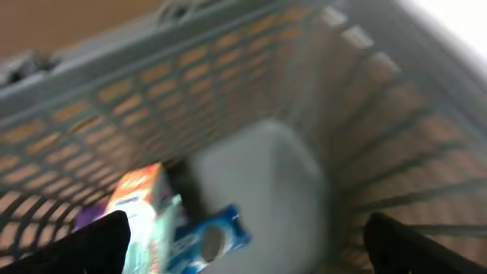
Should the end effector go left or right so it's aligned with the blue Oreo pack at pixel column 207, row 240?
left
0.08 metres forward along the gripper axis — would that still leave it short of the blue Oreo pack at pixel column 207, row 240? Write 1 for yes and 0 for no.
1
